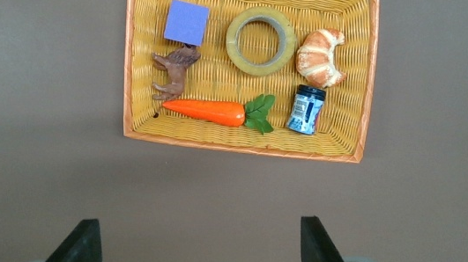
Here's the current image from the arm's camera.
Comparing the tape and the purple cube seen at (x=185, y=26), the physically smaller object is the purple cube.
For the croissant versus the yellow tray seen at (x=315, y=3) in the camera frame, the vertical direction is down.
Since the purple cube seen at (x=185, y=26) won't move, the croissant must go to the left in the image to meet it.
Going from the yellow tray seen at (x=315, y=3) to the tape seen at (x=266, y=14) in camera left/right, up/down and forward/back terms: 8.4 cm to the left, 2.5 cm down and 2.2 cm back.
